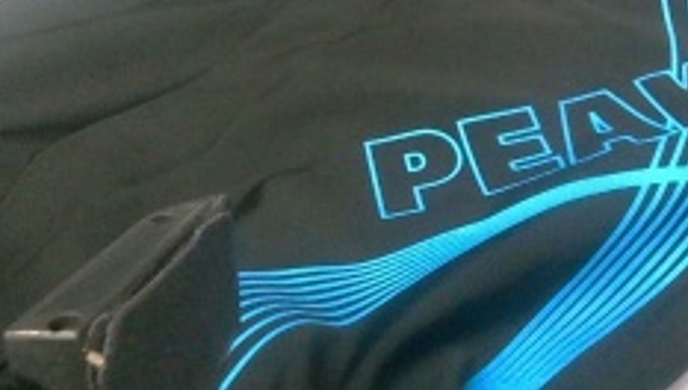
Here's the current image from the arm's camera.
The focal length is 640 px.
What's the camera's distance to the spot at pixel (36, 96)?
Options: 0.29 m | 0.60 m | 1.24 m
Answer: 0.29 m
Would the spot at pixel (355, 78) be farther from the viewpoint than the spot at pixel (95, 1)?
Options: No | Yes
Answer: No
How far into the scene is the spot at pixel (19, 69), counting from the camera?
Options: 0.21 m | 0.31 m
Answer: 0.31 m
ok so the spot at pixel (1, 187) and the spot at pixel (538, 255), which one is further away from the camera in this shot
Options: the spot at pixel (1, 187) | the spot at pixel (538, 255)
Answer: the spot at pixel (1, 187)
